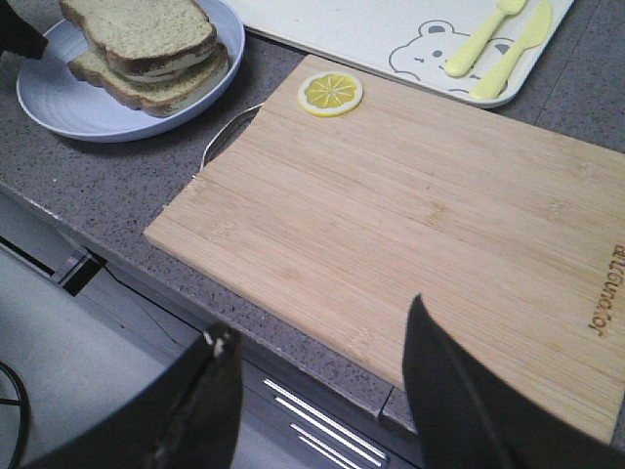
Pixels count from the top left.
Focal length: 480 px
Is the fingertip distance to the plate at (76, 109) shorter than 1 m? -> Yes
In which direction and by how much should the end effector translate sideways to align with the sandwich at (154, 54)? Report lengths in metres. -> left: 0.139
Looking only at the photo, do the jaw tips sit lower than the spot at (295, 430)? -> No
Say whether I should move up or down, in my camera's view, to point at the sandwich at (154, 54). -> up
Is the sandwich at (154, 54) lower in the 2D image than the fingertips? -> No
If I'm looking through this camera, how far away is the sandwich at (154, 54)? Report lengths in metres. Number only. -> 0.417
